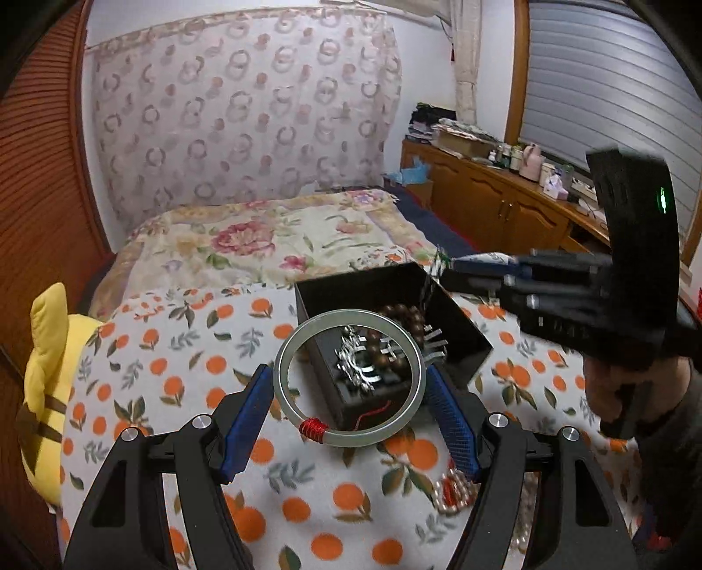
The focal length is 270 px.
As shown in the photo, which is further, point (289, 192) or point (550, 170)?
point (289, 192)

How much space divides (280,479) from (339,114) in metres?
2.110

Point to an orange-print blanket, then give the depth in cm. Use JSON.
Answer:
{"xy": [184, 351], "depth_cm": 23.3}

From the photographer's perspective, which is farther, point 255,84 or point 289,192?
point 289,192

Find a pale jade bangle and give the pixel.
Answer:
(351, 314)

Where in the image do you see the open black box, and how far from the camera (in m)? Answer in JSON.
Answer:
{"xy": [351, 281], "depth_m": 0.256}

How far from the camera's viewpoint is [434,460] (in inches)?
6.83

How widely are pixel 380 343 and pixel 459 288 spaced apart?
0.094 metres

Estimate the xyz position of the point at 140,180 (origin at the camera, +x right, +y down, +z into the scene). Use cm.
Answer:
(-150.7, -84.2, 135.3)

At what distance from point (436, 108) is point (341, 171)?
93.6 centimetres

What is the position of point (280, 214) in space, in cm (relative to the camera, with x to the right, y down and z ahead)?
(-31.6, -37.7, 114.1)

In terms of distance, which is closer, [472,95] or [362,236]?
[362,236]

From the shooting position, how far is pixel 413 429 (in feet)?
0.639

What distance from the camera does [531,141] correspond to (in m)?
1.332

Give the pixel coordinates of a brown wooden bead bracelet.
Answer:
(402, 314)

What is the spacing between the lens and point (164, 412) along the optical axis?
0.179m

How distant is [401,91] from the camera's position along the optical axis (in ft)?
5.500

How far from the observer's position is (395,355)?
0.225 metres

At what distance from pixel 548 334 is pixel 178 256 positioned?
1.047 m

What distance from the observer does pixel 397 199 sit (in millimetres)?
1323

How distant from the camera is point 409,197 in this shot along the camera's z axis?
1.356 metres
